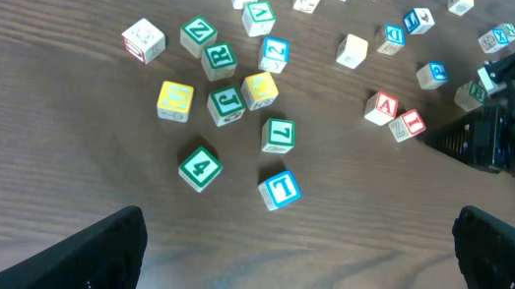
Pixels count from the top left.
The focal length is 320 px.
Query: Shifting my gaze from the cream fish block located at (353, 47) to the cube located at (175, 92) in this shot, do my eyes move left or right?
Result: left
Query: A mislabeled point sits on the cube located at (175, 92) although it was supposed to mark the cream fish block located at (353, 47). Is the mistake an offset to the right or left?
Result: left
